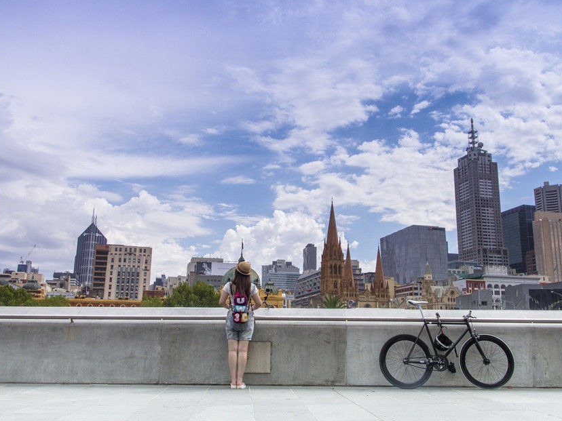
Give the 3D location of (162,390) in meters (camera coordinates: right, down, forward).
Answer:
(-1.48, 2.27, 6.43)

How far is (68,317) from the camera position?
732cm

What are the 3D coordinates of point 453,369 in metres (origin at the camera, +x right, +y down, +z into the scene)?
(2.34, 2.15, 6.79)

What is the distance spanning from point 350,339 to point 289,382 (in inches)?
41.2

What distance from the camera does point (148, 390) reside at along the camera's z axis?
6485 mm

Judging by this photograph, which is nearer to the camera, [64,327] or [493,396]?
[493,396]

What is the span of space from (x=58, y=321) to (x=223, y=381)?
2.51 m

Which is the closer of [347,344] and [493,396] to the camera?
[493,396]

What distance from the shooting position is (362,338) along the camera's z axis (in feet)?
23.6

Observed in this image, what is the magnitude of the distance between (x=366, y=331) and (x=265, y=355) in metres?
1.48

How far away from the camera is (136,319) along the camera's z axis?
24.0 ft

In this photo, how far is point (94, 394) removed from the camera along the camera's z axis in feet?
19.9

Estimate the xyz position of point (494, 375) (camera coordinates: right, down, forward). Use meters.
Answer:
(2.93, 2.28, 6.87)

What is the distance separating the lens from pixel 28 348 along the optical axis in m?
7.24

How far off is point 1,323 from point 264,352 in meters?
3.75

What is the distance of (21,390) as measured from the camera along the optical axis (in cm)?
639

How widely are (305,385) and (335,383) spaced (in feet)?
1.40

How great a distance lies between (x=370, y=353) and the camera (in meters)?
7.14

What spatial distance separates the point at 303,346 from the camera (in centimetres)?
715

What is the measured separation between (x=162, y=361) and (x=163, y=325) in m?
0.50

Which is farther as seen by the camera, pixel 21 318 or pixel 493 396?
pixel 21 318
